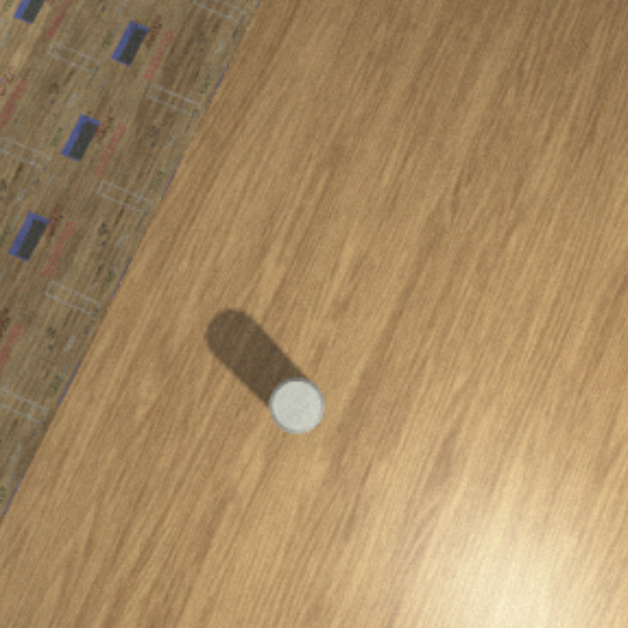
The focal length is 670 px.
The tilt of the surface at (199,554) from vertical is 90°.
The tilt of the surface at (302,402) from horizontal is 0°.
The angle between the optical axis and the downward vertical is 8°.
